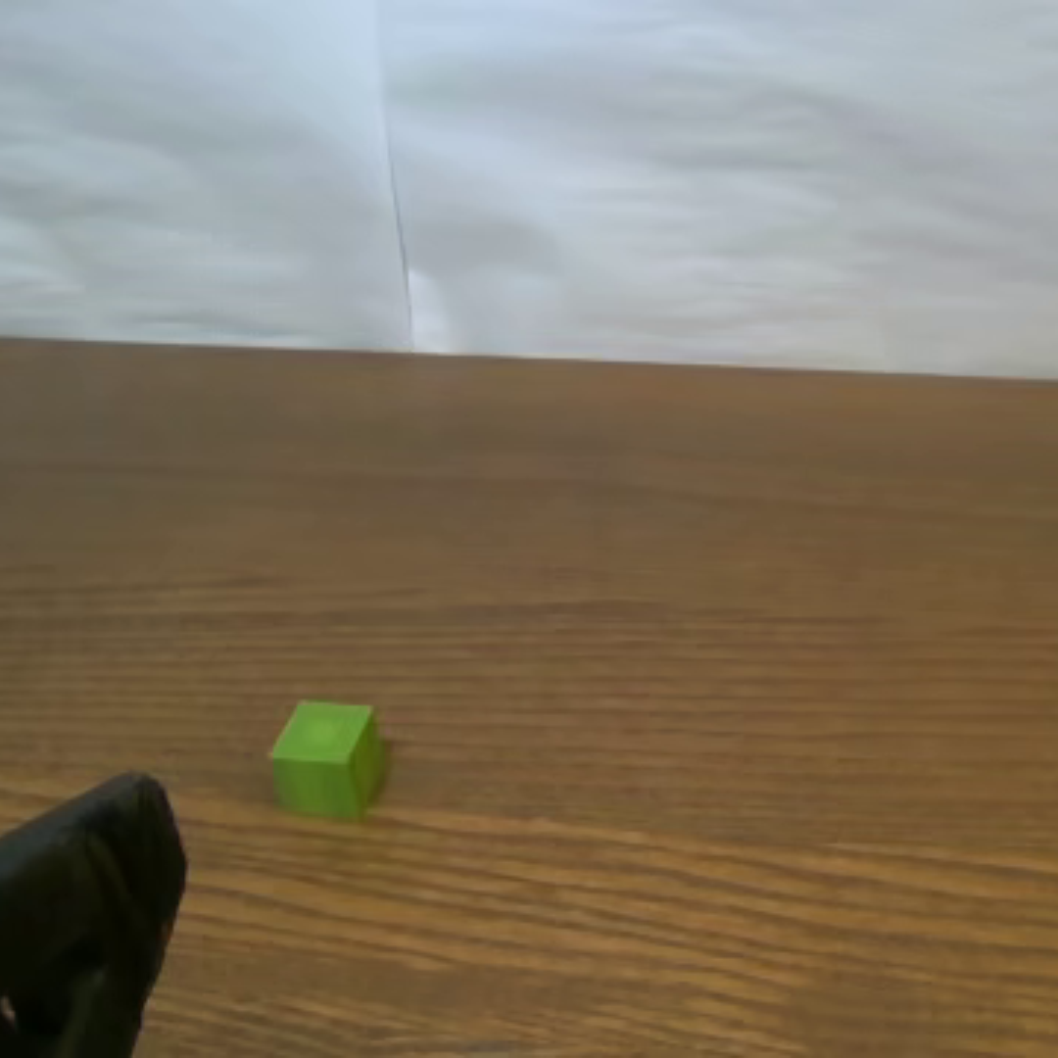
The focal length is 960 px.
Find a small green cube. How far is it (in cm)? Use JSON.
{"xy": [327, 753], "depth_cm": 30.7}
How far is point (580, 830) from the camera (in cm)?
31.5
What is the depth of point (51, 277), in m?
0.650
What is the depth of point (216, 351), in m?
0.650
